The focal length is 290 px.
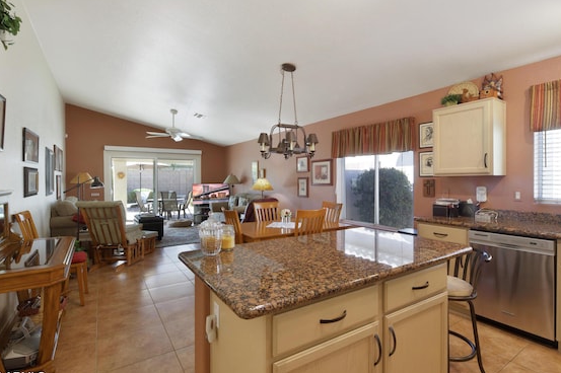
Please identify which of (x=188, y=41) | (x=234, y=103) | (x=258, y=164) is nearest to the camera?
(x=188, y=41)

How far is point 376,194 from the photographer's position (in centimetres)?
431

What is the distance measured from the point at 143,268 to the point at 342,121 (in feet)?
12.6

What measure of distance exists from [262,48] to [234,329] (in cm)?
290

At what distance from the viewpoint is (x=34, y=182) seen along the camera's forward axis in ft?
12.3

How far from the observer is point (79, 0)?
9.47 ft

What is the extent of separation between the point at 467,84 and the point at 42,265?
3905 mm

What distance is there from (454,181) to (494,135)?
73cm

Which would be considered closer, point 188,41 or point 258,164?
point 188,41

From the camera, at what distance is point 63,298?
9.53 ft

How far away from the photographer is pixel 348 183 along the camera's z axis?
483 cm

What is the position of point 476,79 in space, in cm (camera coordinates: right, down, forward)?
(211, -115, 292)

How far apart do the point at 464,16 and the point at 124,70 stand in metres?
4.63

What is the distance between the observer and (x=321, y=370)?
1.03m

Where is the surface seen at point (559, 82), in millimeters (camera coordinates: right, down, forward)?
(2438, -909, 2325)

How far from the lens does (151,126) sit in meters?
8.65

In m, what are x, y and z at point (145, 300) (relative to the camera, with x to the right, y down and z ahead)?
(-1.46, 1.24, 3.26)

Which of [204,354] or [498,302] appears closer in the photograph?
[204,354]

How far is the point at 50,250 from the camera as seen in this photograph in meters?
2.25

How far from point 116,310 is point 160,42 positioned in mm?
2987

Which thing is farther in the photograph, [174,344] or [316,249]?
[174,344]

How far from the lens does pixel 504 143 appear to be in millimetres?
2699

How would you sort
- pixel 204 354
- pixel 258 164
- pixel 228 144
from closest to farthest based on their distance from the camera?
1. pixel 204 354
2. pixel 258 164
3. pixel 228 144
